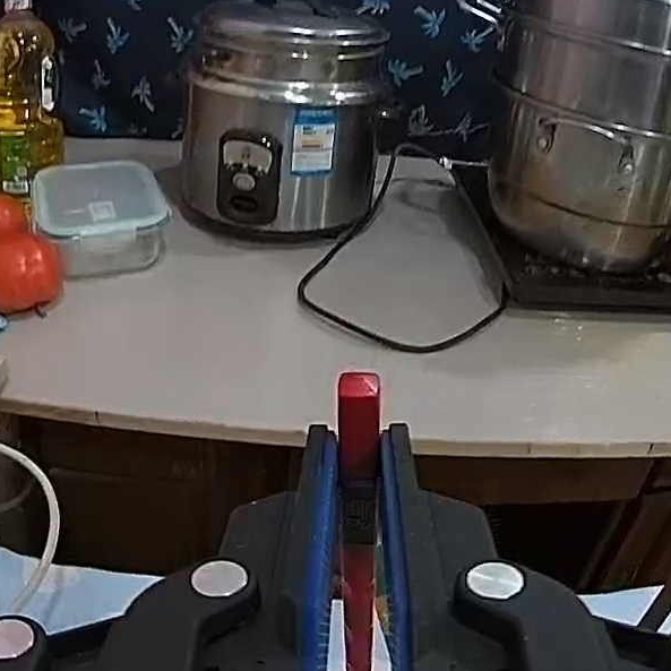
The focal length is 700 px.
Identify the smaller object in real life: the steel rice cooker or the lidded container at (100, 216).

The lidded container

The steel rice cooker stays where it is. Does the tall steamer pot at (618, 106) need to be moved left or right to reach it?

Left

Toward the lidded container at (100, 216): must the steel rice cooker shift left or right in the frame?

Left

With respect to the picture, does the tall steamer pot at (618, 106) head down or up to reach the lidded container at (100, 216)?

Down

